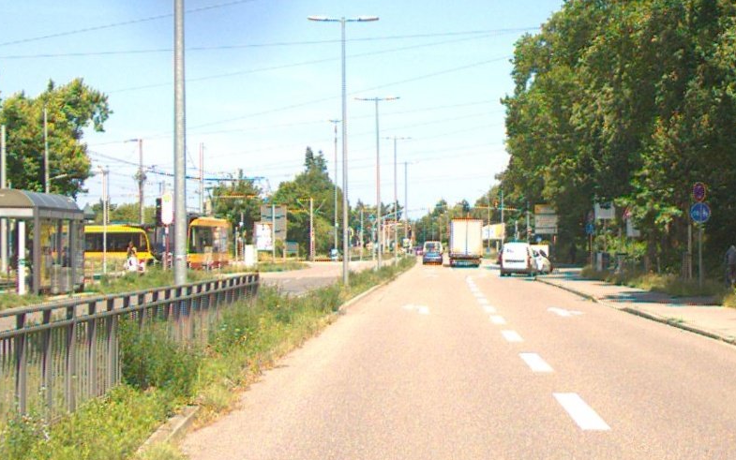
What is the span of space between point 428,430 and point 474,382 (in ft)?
14.3

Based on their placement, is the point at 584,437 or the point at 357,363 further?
the point at 357,363

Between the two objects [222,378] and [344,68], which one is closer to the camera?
[222,378]

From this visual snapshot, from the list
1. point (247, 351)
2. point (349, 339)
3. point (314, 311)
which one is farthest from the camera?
point (314, 311)

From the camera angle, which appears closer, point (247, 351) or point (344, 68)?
point (247, 351)

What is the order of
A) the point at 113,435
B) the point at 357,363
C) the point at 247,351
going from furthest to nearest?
the point at 357,363 → the point at 247,351 → the point at 113,435

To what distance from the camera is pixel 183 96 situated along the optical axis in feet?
67.8

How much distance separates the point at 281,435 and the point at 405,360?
26.4 feet

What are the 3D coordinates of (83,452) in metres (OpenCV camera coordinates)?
(-1.81, 1.36, 9.82)

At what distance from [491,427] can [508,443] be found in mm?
1010

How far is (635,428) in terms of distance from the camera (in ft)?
41.7

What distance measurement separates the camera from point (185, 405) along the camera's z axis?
1336 centimetres

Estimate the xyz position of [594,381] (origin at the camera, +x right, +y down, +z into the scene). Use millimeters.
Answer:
(2573, 1650, 17069)

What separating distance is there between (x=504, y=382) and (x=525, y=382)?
237 millimetres

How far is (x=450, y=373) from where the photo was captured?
59.9 ft

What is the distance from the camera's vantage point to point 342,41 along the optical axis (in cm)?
5017

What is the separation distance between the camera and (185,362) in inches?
539

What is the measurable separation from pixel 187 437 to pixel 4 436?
8.50 ft

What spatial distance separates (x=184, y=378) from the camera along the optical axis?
13700 millimetres

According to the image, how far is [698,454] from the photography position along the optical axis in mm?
11165

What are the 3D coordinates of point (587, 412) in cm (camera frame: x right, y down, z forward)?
(204, 161, 1394)

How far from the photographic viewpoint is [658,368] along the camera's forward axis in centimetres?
1895

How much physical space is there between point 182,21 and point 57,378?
10.2m
